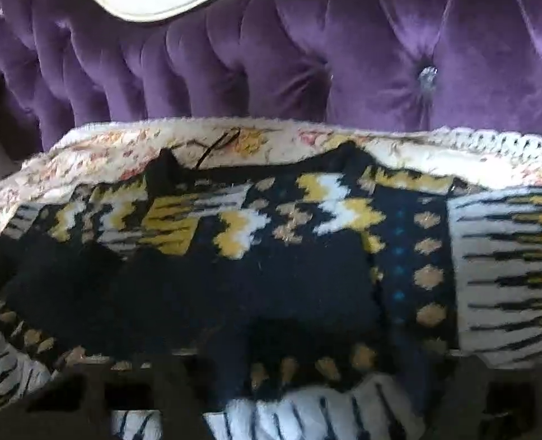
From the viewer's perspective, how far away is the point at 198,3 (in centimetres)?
40.1

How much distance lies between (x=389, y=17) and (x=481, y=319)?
214mm

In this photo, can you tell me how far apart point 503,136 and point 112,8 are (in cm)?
52.1

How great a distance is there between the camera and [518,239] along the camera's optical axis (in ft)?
0.501

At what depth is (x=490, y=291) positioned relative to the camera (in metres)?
0.143

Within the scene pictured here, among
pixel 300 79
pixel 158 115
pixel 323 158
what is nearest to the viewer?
pixel 323 158

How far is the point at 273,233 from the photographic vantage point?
21.0cm

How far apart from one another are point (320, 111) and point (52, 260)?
9.17 inches

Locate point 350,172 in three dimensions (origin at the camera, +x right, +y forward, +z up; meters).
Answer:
(0.048, 0.253, 0.029)

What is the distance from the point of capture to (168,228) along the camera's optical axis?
25.2 cm

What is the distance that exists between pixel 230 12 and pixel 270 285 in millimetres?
278

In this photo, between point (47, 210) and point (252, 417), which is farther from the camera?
point (47, 210)

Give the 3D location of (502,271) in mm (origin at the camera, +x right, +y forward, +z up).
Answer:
(91, 146, -20)

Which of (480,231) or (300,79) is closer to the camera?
(480,231)

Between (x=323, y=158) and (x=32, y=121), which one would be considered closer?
(x=323, y=158)

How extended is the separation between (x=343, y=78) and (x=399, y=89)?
4.6 centimetres

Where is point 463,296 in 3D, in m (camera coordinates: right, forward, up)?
(0.073, 0.147, -0.029)

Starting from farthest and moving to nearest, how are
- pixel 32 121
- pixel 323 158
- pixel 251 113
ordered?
pixel 32 121
pixel 251 113
pixel 323 158

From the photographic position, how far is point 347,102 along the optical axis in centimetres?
30.8

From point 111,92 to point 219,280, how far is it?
442 millimetres

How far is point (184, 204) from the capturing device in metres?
0.271

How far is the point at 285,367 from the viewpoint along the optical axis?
14.2cm

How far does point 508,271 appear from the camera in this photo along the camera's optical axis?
0.144m
